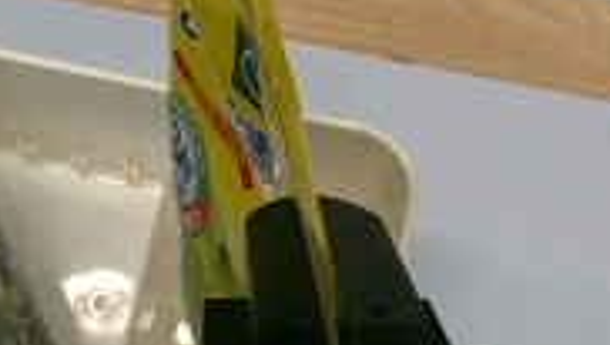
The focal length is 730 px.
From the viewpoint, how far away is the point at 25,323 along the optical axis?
26.4 centimetres

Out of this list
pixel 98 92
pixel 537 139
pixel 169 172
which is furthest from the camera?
pixel 537 139

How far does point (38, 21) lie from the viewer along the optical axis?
14.42 inches

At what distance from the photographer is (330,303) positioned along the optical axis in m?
0.085

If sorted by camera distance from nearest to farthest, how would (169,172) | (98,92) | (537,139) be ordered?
(98,92), (169,172), (537,139)

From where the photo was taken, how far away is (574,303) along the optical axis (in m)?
0.333

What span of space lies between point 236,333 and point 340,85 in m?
0.282

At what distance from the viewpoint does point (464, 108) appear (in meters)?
0.362

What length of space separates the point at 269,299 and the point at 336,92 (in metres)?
0.283

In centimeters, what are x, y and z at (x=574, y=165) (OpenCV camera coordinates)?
(12.6, -0.3, 35.5)

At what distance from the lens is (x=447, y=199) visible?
34.6 cm

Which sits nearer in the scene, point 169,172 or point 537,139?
point 169,172

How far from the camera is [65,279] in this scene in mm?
320

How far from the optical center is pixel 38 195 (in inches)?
13.06

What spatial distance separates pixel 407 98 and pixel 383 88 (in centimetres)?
1.2

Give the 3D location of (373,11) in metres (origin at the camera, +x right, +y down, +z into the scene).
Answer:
(0.036, -0.086, 0.402)

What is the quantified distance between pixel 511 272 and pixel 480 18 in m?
0.145

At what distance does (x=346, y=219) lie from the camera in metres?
0.111

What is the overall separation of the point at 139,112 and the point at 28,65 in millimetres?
43

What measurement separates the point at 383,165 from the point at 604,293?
14.2 cm

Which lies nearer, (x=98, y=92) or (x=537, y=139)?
(x=98, y=92)

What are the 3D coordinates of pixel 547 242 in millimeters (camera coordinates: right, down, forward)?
(110, 33, 342)
